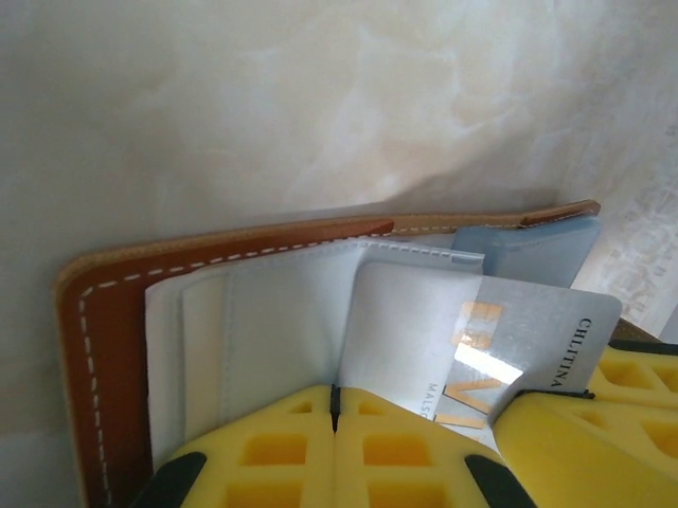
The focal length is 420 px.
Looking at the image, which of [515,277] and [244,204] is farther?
[515,277]

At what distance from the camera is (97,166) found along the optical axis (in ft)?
0.161

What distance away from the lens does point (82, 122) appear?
0.046 m

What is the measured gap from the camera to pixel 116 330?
56 millimetres

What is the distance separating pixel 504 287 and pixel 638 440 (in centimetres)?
3.9

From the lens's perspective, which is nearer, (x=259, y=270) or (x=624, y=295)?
(x=259, y=270)

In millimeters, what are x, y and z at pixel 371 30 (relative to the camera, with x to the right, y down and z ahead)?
(6, -36, 65)

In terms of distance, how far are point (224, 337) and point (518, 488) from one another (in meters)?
0.047

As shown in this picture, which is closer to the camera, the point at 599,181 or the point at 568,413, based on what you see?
the point at 568,413

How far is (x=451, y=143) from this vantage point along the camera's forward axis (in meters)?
0.090

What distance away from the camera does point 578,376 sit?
0.306ft

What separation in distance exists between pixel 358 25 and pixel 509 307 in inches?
2.37

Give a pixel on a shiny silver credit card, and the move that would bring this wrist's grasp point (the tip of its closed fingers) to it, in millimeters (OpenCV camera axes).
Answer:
[535, 328], offset (42, -19, -6)

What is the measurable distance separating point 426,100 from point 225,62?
0.041 meters

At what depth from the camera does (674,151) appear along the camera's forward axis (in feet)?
0.669

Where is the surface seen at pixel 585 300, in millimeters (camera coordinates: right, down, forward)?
(52, 9, 85)

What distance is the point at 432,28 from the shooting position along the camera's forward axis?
0.072 meters

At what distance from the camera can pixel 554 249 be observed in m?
0.108
